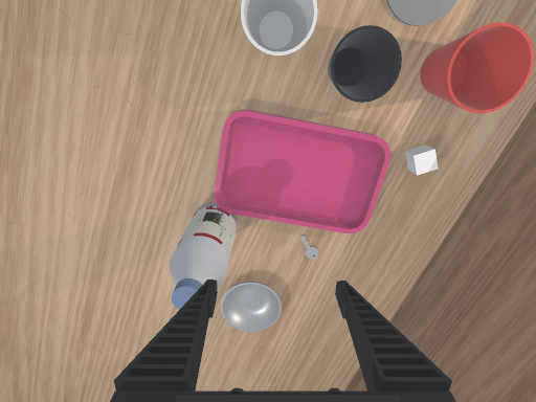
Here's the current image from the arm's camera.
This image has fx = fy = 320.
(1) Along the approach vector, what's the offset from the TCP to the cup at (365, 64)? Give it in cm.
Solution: 27.2 cm
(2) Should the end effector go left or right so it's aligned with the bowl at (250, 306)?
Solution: Left
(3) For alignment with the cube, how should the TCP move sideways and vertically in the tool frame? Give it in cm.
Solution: Right by 19.4 cm, then up by 0.5 cm
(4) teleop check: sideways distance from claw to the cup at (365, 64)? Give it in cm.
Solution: Right by 11.8 cm
